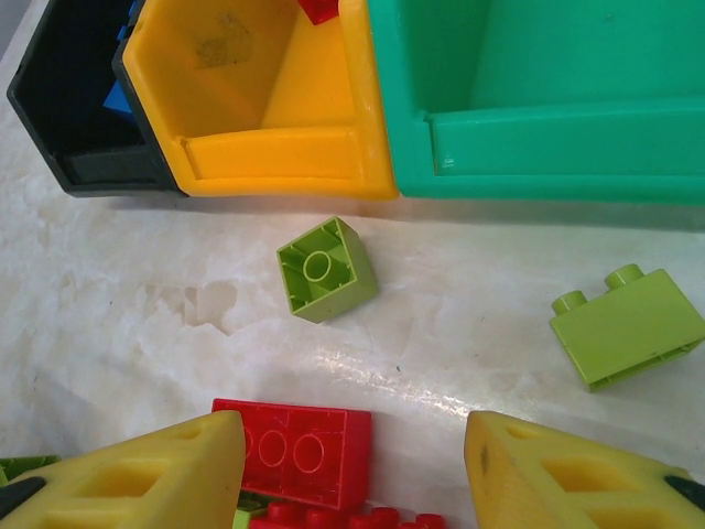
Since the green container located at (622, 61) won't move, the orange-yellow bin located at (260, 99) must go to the right in the image to meet it.
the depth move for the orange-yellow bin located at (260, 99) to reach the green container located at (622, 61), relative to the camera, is closer
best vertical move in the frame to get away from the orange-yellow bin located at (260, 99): down
